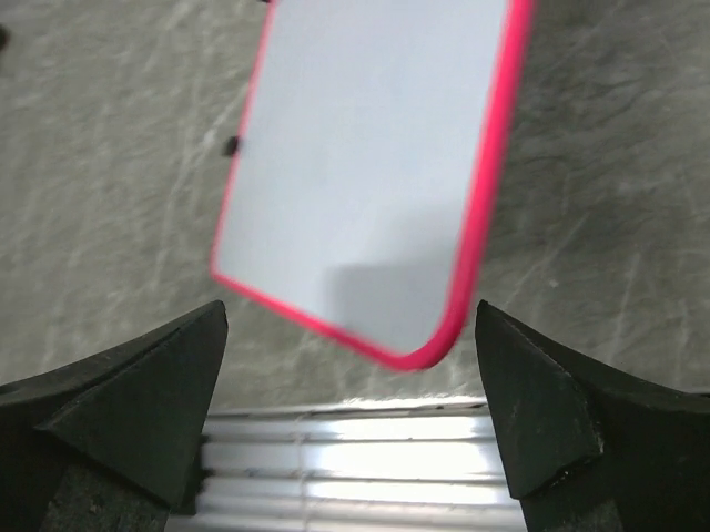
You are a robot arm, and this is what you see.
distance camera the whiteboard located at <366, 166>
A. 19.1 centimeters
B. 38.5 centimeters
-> A
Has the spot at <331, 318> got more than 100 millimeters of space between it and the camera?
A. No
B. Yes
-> B
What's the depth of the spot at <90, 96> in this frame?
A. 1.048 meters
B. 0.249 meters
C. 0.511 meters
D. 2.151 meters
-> C
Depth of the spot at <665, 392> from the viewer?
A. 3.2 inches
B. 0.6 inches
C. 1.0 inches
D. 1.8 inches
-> A
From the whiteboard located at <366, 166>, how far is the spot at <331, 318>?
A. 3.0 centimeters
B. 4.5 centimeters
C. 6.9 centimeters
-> C
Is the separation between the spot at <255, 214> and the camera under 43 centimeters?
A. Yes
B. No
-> A
